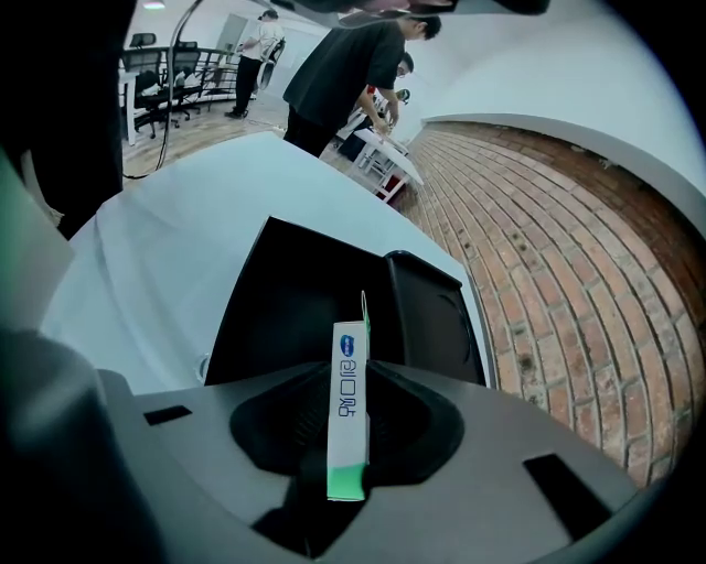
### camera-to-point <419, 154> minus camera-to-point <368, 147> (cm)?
78.7

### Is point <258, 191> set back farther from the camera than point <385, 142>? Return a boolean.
False

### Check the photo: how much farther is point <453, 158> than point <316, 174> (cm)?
69.1

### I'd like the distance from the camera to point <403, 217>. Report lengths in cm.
43.8

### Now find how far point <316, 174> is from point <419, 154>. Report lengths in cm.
223.4

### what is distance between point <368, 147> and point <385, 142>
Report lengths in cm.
31.6

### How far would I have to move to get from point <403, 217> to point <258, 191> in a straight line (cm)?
36.7

